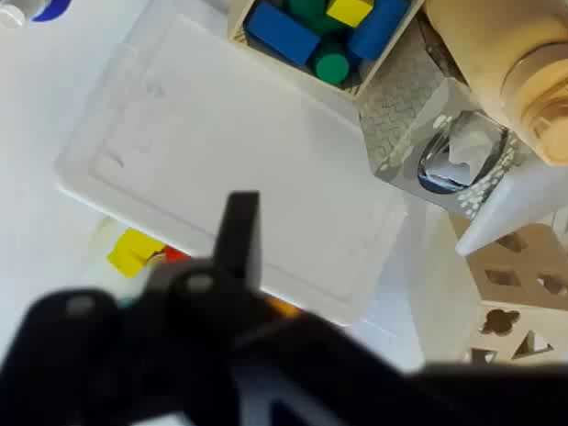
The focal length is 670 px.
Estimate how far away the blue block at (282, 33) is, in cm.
56.9
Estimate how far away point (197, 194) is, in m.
0.608
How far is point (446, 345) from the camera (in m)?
0.693
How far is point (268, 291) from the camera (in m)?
0.637
